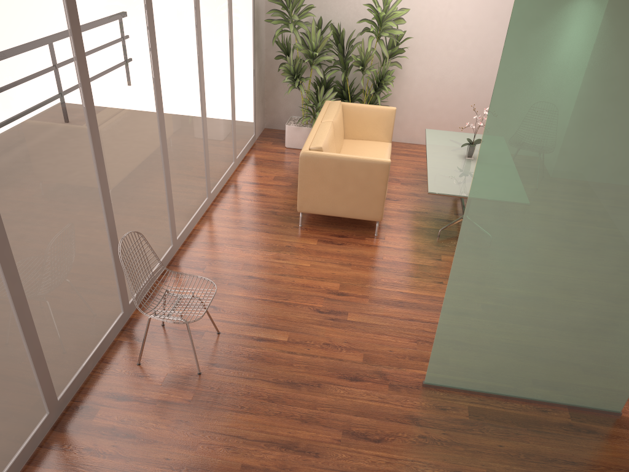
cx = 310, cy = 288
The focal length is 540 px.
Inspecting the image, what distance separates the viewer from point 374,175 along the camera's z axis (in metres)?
5.15

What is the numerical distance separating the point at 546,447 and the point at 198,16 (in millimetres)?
4432

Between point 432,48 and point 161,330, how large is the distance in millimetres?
5278

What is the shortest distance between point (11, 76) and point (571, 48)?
2.61 metres

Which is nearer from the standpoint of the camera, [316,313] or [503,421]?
[503,421]

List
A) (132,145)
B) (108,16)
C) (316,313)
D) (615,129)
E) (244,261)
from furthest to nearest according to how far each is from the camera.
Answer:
(244,261), (316,313), (132,145), (108,16), (615,129)

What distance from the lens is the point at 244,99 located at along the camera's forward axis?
6.66 meters

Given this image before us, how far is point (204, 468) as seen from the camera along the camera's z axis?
315 centimetres

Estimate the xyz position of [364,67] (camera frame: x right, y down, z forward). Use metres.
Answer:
(0.66, -2.69, 6.60)

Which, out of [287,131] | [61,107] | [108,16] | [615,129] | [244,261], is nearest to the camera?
[615,129]

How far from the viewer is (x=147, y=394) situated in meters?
3.59

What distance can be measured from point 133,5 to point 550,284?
3232 millimetres

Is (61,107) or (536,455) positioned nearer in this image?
(61,107)

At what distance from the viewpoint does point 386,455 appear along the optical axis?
129 inches

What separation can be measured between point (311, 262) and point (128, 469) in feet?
8.31

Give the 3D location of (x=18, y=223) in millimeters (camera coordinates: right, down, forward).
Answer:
(-1486, -332, 2755)

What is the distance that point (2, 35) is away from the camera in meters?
2.48

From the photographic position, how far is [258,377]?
377 centimetres

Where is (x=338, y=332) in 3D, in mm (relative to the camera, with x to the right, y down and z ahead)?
(215, 339, 4223)

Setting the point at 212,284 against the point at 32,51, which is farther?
the point at 212,284

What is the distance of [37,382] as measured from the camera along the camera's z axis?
3.11 m

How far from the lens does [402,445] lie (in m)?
3.35

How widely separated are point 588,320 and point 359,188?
2583 millimetres
